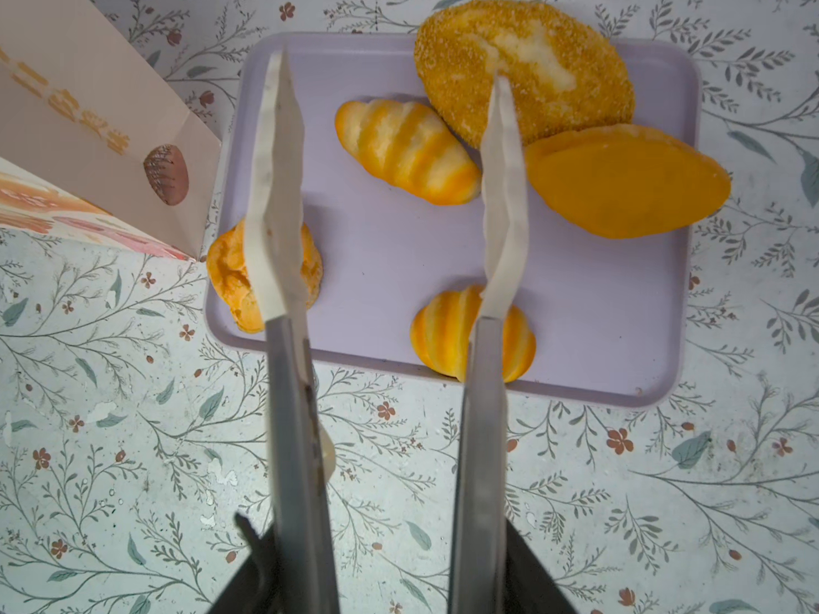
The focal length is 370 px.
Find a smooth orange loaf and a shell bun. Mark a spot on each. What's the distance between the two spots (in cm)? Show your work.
Smooth orange loaf: at (625, 182), depth ~ 24.7 cm
Shell bun: at (441, 339), depth ~ 26.4 cm
Offset in the image plane ~ 15.6 cm
Depth offset = 26.4 - 24.7 = 1.7 cm
Distance = sqrt(offset in the image plane**2 + depth offset**2) = sqrt(15.6**2 + 1.7**2) = 15.7 cm
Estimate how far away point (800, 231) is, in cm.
27.9
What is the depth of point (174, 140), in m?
0.29
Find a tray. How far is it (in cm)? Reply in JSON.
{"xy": [614, 323], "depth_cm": 28.8}
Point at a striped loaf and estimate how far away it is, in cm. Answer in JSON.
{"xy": [406, 152], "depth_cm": 28.6}
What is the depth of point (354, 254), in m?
0.32
